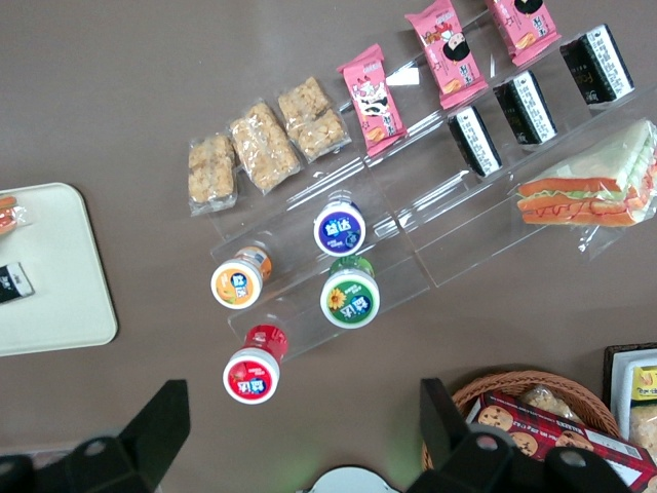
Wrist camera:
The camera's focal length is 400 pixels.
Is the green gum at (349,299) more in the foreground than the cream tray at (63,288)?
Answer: yes
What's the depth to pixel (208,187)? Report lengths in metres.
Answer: about 0.532 m
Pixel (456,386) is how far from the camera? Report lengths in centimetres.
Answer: about 63.6 cm
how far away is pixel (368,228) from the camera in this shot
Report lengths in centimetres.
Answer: about 58.6 cm
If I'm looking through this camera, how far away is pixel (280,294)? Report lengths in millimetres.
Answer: about 618 mm
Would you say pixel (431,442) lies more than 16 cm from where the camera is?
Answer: no
